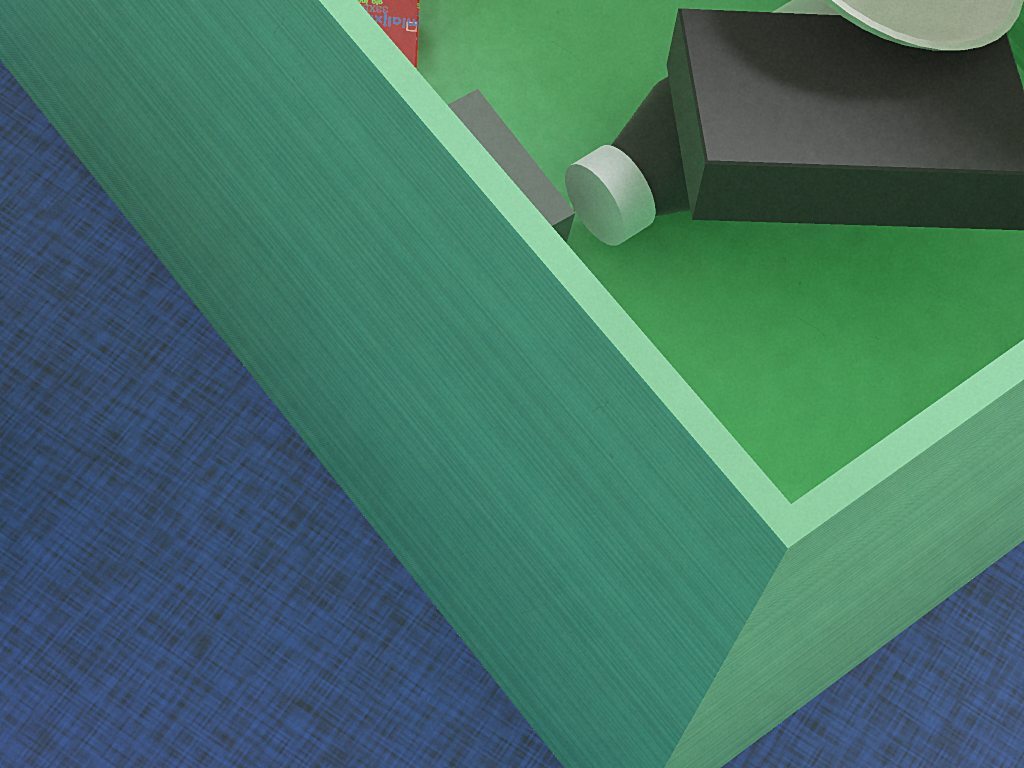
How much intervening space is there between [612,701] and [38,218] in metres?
0.261

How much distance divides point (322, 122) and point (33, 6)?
0.181m

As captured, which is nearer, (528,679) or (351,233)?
(351,233)

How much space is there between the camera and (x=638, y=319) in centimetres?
84.1

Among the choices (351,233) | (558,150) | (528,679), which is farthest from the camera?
(558,150)

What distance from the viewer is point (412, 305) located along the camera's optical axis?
2.211ft

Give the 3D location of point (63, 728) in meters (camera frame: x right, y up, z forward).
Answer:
(-0.132, -0.101, 0.757)

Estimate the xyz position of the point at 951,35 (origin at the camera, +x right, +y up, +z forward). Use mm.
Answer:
(139, 110, 812)

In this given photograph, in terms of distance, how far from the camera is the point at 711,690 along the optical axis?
0.653 meters

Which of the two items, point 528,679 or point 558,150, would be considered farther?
point 558,150

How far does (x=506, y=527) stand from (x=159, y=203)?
6.85 inches

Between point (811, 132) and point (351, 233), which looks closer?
point (351, 233)

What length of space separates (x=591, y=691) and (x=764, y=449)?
0.139m

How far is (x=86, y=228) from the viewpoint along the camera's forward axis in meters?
0.833

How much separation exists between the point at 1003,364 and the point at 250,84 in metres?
0.217

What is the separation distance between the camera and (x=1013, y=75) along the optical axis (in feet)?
2.658

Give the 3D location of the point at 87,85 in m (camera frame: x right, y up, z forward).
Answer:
(-0.132, 0.093, 0.797)

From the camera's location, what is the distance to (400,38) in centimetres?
84.7

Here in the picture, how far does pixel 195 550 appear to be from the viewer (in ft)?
2.584

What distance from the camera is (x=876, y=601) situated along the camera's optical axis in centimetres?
71.9

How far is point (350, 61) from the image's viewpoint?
623mm

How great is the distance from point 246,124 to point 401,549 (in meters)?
0.153

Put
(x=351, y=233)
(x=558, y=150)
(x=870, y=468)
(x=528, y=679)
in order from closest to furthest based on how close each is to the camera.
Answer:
(x=870, y=468) → (x=351, y=233) → (x=528, y=679) → (x=558, y=150)
